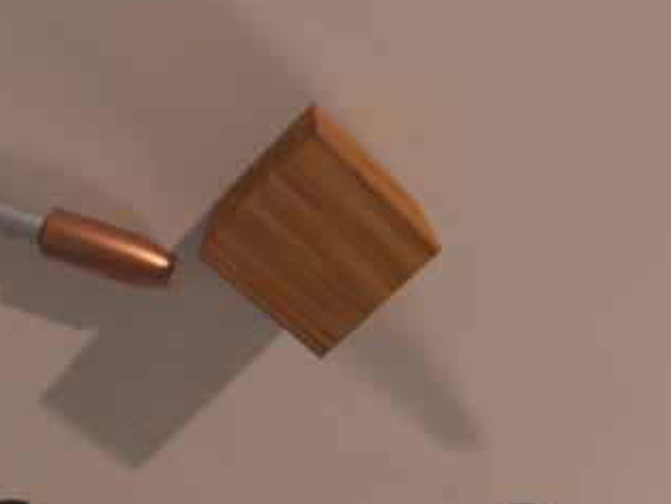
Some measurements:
Which has the lower depth value, the spot at (213,436) or the plug @ (52,232)? The plug @ (52,232).
How far apart, point to point, are the spot at (507,80) and the cube @ (318,232) in centimetres? 4.8 cm.
Estimate how far from the lens the cube @ (318,232) is. Answer in centimetres. 10.1 cm.
For the log: distance between the spot at (522,477) and the plug @ (52,232) in centimetres? 11.6 cm.
How far away does the spot at (522,477) sit from the point where this was shot in centimetres? 15.3 cm.
Need the farther of the spot at (269,494) and the spot at (52,39) from the camera. The spot at (269,494).
How far away does the spot at (509,41) sit from the point where this was shot in centimetres? 11.8 cm.
How far is the spot at (507,80) from me, looking through this camera in centimetres? 12.0 cm.
